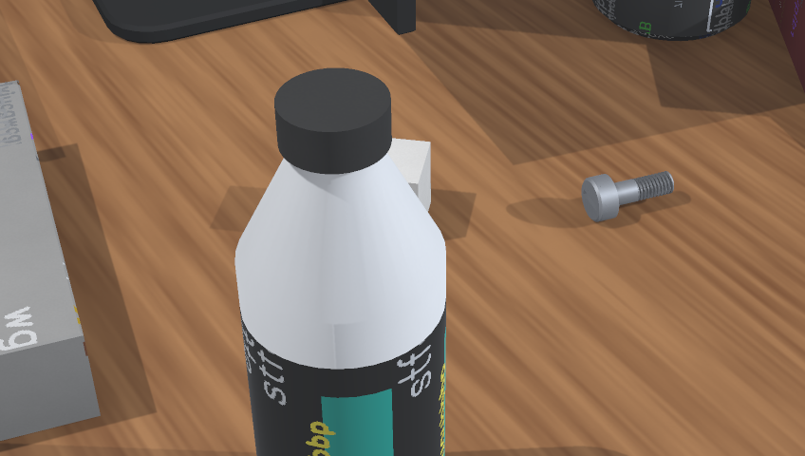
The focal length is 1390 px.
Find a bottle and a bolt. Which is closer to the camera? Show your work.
Bottle: at (342, 284), depth ≈ 36.3 cm
Bolt: at (621, 193), depth ≈ 58.0 cm
Depths: 36.3 < 58.0
Closer to the camera: bottle
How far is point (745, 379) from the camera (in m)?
0.511
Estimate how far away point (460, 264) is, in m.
0.565
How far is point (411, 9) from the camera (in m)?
0.552
